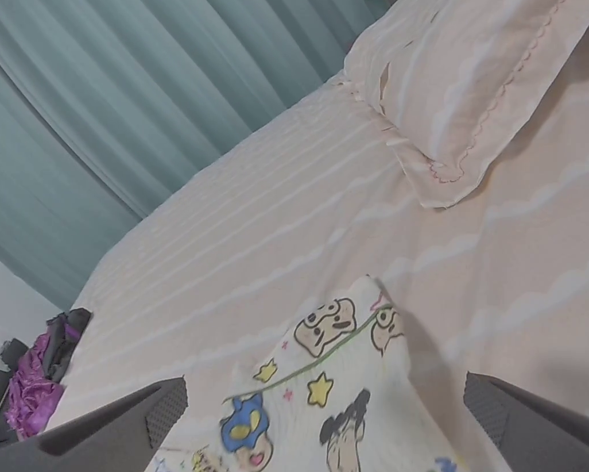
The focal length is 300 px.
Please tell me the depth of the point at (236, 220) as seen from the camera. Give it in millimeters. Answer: approximately 533mm
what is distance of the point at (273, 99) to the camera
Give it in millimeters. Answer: approximately 1296mm
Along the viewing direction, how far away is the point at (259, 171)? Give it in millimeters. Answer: approximately 661mm
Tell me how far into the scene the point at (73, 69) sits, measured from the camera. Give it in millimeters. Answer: approximately 1169mm
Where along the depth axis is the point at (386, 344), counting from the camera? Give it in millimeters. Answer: approximately 172mm
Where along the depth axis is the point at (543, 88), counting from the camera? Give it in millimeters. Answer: approximately 203mm
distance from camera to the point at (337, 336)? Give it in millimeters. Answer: approximately 207mm
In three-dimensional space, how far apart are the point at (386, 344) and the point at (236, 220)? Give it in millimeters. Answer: approximately 407mm
